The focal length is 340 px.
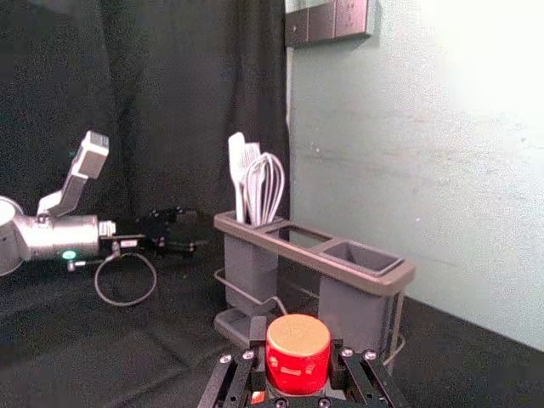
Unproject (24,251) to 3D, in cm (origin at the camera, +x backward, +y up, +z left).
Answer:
(-42.2, -5.9, 31.5)

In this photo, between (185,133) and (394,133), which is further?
(185,133)

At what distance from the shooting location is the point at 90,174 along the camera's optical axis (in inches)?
15.54

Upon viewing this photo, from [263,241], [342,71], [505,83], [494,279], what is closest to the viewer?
[263,241]

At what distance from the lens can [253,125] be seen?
1011 mm

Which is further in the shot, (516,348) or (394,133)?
(394,133)

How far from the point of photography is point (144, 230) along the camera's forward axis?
485mm

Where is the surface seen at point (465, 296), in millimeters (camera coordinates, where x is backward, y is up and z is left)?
(-767, -212, -448)

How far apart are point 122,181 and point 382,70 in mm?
705

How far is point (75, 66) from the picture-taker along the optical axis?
738 mm

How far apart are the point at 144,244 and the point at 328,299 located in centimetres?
29.1

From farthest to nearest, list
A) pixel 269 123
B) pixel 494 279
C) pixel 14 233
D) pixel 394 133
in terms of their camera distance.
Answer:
pixel 269 123, pixel 394 133, pixel 494 279, pixel 14 233

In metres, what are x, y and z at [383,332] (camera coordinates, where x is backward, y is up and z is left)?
(-0.309, -0.119, -0.104)

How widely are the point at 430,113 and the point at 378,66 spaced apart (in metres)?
0.17

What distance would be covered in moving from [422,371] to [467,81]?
0.58 meters

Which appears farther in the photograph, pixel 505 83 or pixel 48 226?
pixel 505 83

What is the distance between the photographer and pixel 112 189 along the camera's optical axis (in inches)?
33.37

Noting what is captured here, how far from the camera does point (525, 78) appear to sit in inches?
24.28

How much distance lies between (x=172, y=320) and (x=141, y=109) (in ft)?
1.95

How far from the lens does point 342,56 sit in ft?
2.87

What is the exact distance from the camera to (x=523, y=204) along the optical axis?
0.66 meters

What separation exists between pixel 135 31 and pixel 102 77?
141 mm

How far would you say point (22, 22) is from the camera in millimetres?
673
